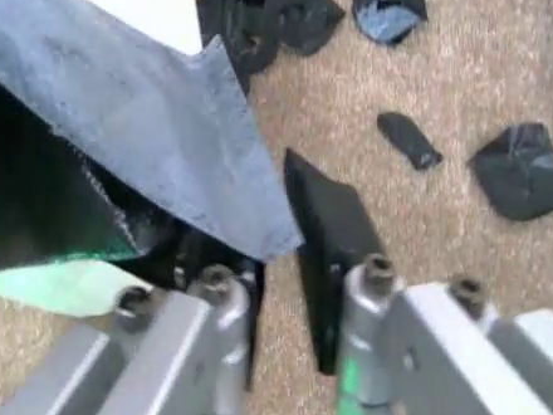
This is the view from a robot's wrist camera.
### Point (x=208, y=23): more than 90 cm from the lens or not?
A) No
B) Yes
A)

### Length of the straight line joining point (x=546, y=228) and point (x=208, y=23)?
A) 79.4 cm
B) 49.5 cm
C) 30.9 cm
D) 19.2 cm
C)

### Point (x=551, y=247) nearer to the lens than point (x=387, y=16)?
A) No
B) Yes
B)

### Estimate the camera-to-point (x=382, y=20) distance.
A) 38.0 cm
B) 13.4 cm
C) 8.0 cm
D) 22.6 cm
A)

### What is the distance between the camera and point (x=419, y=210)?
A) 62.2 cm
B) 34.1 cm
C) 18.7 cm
B)

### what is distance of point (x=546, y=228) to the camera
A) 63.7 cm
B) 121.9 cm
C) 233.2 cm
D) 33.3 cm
D)

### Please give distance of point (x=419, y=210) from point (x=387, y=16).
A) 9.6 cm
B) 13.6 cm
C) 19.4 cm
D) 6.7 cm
B)

